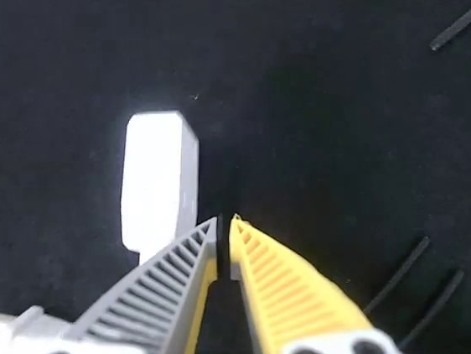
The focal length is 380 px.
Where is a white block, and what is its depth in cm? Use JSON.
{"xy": [157, 179], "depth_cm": 13.9}
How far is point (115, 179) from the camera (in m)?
0.171
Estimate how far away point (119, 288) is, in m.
0.095
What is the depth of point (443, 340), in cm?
14.2
